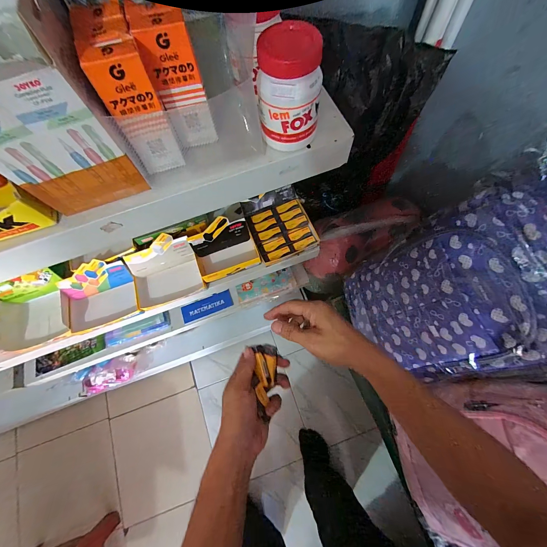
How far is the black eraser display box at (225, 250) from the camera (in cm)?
52.1
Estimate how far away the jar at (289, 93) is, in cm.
23.3
